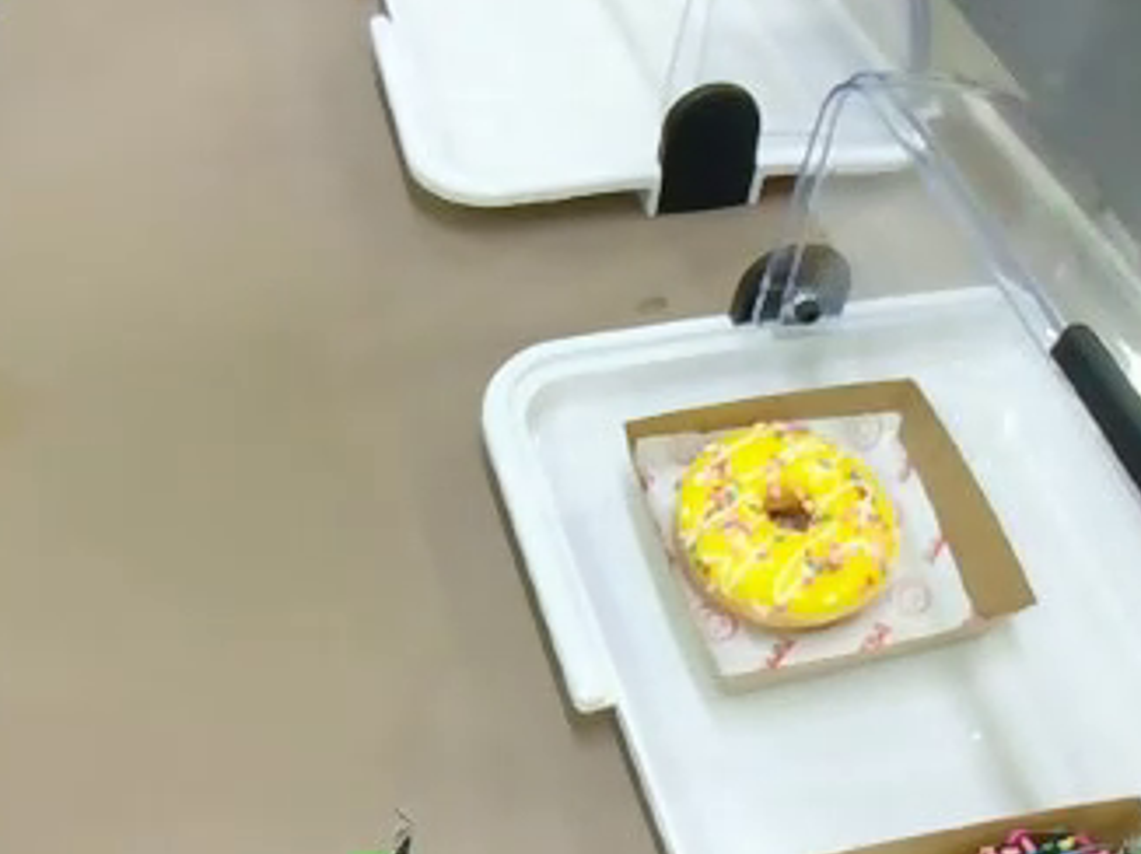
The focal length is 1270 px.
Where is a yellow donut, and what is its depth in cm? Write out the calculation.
Pixel: (789, 533)
Opposite edges: (677, 526), (897, 526)
Size in pixels = 897 − 677 = 220 px
True size ≈ 9.3 cm
Distance from the camera = focal length × true size ÷ size in pixels = 1270 × 9.3 ÷ 220 = 53.7 cm
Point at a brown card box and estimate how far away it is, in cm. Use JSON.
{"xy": [999, 589], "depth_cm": 52.0}
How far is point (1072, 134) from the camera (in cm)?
244.5
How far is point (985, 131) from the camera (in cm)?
48.0
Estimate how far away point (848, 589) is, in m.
0.504
